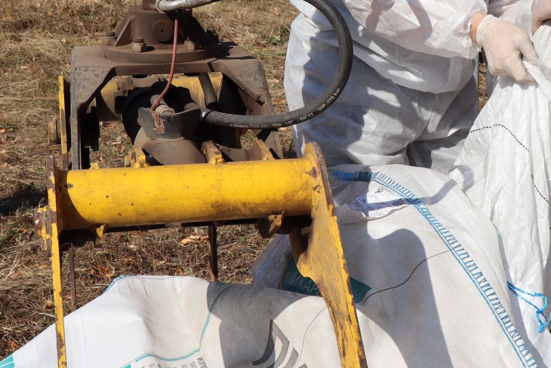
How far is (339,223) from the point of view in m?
1.93

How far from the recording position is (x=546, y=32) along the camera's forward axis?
192 cm

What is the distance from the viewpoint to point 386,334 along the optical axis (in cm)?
178

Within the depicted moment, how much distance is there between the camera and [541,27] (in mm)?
1930

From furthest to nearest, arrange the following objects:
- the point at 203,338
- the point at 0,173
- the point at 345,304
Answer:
the point at 0,173 > the point at 203,338 > the point at 345,304

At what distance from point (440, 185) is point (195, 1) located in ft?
2.47

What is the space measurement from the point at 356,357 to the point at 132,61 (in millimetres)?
705

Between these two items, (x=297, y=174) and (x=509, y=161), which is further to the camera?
(x=509, y=161)

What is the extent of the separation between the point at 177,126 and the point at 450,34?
0.78 meters

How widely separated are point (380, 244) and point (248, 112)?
41 centimetres

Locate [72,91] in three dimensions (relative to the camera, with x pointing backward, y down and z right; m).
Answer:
(-1.57, -0.16, -0.35)

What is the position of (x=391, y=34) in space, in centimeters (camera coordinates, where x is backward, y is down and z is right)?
(-207, -35, 27)

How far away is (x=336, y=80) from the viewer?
1680 mm

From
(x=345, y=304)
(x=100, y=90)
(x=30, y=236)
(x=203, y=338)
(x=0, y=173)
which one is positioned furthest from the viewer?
(x=0, y=173)

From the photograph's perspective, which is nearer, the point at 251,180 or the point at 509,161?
the point at 251,180

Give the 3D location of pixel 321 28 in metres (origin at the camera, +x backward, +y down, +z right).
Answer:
(-2.35, -0.41, 0.12)

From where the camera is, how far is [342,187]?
2.15m

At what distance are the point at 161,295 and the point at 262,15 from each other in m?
5.24

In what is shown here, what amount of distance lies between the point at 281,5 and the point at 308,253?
21.0 feet

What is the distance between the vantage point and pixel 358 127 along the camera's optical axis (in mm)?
2350

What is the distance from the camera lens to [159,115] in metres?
1.53

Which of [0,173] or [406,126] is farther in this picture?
[0,173]

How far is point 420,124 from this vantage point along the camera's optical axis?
238 centimetres
